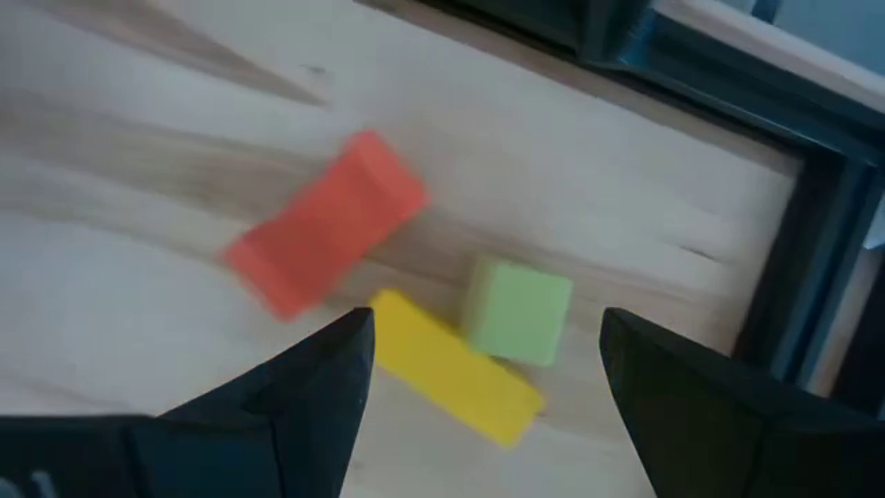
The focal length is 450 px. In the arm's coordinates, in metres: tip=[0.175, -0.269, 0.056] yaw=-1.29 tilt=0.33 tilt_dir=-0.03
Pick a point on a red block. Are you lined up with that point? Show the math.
Red block: at (324, 222)
Going straight down, the gripper lands at: (464, 298)
Error right in the image ≈ -0.046 m
Error up in the image ≈ 0.027 m
Image right, in the arm's axes = (cos(yaw), sin(yaw)) = (cos(-1.29), sin(-1.29)) = (0.277, -0.961)
Image up, in the arm's axes = (-sin(yaw), cos(yaw)) = (0.961, 0.277)
Move = error right × image right + error up × image up = -0.046 × (0.277, -0.961) + 0.027 × (0.961, 0.277) = (0.013, 0.052) m
New position = tip + move = (0.175, -0.269) + (0.013, 0.052) = (0.188, -0.217) m
Length of the move = √(0.013² + 0.052²) = 0.054 m
Lined up (within 0.02 m)? 0.054 ≥ 0.02, so no
